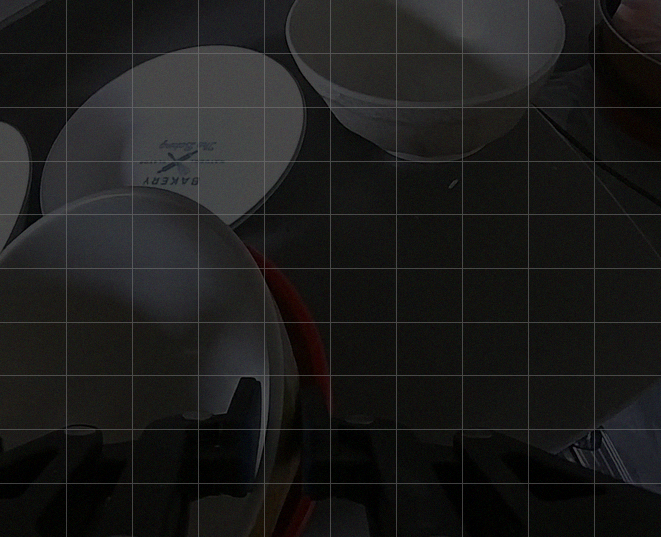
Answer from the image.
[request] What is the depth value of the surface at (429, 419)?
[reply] 24.4 centimeters
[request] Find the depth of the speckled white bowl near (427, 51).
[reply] 35.2 centimeters
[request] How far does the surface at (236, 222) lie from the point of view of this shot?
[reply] 30.2 centimeters
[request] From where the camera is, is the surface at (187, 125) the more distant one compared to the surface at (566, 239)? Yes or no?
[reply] Yes
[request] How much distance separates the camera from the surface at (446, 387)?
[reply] 25.0 centimeters
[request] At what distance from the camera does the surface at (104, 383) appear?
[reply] 19.4 centimeters
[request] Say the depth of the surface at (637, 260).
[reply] 26.4 centimeters
